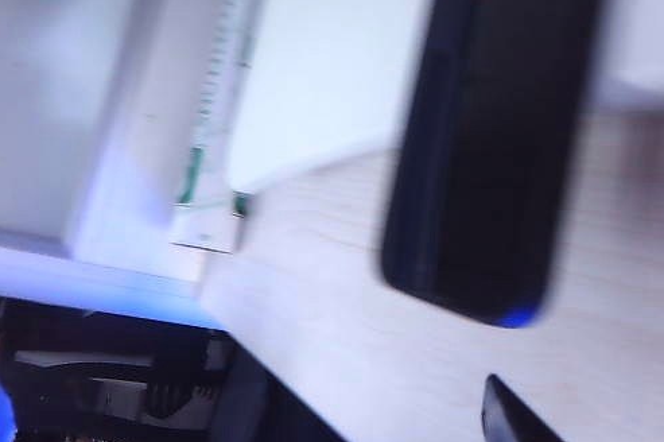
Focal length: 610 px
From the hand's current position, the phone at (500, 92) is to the right.
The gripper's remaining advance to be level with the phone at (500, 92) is 4.1 in.
